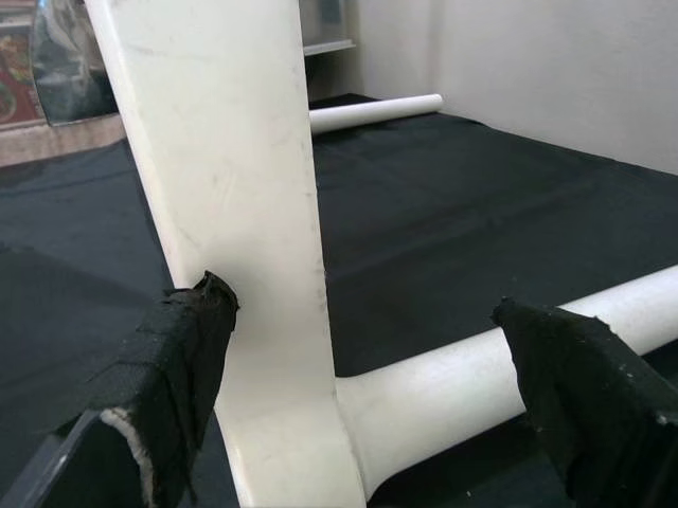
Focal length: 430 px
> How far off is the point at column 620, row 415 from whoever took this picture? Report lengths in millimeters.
66 mm.
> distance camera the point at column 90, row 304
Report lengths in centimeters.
30.9 cm.
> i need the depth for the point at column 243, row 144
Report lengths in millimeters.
97 mm.
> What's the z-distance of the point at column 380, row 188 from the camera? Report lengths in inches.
17.0 in.
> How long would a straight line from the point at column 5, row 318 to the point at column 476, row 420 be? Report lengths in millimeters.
315 mm.
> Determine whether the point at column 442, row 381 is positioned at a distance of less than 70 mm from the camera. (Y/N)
N.
